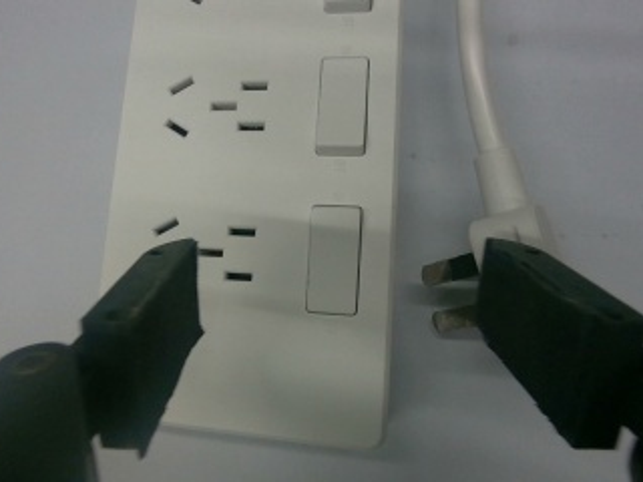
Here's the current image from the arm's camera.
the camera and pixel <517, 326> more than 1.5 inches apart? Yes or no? yes
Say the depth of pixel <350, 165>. 4.8 inches
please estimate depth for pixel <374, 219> 4.7 inches
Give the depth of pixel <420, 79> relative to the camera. 5.9 inches
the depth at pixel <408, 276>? 5.6 inches
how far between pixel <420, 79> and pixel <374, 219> 2.4 inches
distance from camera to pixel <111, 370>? 2.5 inches
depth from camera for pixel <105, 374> 2.5 inches
